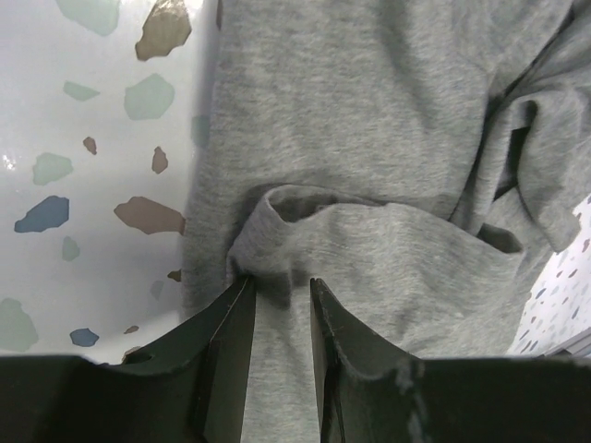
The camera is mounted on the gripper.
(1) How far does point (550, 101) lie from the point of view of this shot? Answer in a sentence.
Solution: Point (550, 101) sits about 15.3 cm away.
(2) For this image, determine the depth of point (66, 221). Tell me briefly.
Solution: Around 11.0 cm.
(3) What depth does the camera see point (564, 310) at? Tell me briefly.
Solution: About 42.8 cm.
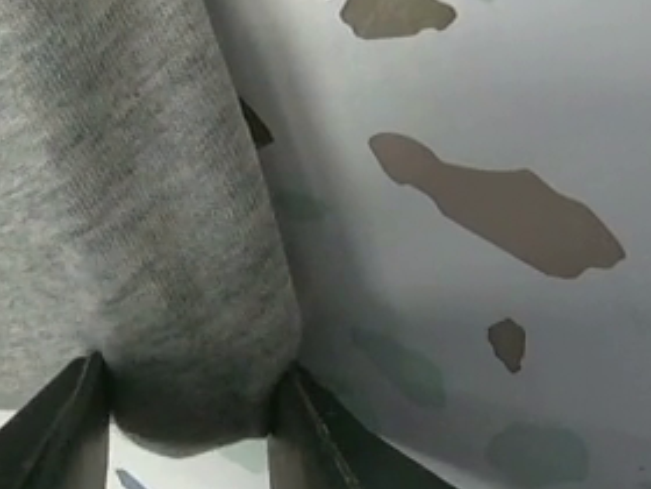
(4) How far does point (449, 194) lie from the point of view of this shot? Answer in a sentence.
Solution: Point (449, 194) sits about 11.3 cm away.
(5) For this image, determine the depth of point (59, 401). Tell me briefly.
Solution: Around 11.2 cm.
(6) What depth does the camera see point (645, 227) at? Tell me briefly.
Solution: About 10.3 cm.
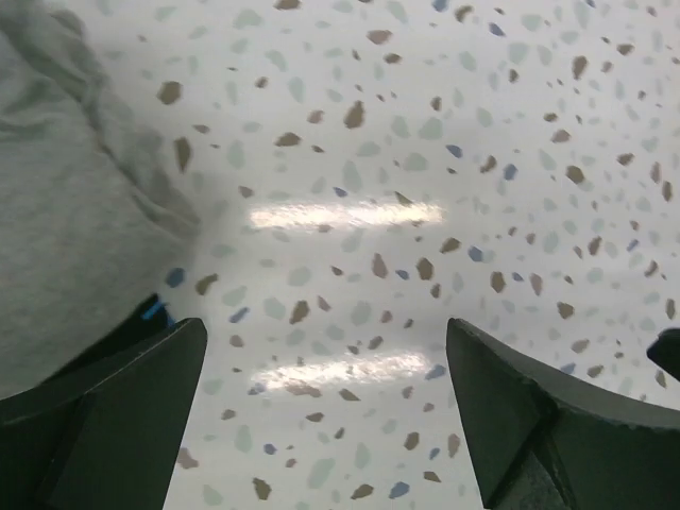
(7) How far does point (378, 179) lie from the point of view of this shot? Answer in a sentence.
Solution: Point (378, 179) sits about 34.0 cm away.
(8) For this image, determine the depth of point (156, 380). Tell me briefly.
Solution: Around 10.9 cm.
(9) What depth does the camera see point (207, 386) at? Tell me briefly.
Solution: About 30.8 cm.
